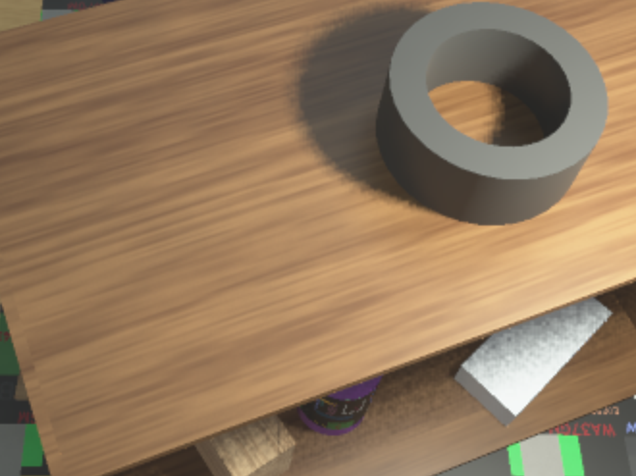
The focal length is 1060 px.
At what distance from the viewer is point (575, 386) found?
86.6cm

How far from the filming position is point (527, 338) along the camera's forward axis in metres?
0.850

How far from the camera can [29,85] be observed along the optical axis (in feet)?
1.908

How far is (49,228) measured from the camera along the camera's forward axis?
542 mm
